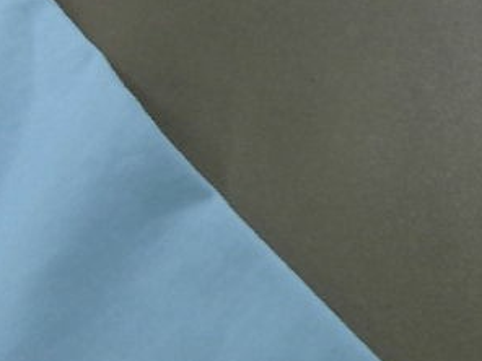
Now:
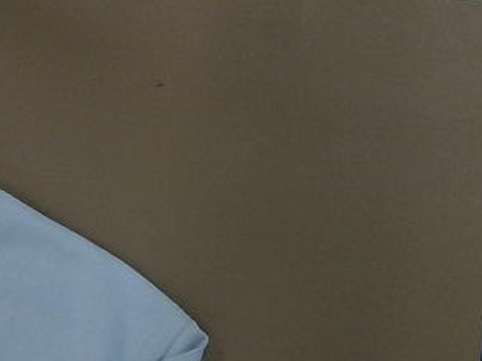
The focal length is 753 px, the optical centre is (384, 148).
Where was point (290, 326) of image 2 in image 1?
out of view
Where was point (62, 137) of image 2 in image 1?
out of view
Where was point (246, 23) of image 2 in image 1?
out of view
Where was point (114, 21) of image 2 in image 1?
out of view
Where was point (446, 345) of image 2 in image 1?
out of view
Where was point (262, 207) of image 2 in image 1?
out of view
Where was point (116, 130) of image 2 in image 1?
out of view
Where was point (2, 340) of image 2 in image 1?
out of view
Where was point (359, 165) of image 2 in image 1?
out of view
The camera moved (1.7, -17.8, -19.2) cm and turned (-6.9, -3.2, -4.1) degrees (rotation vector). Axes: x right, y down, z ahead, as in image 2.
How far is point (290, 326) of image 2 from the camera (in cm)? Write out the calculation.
Same point in image 1: out of view, so can't triangulate
Depth ≈ 41.4 cm
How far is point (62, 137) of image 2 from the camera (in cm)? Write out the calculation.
Same point in image 1: out of view, so can't triangulate
Depth ≈ 45.0 cm
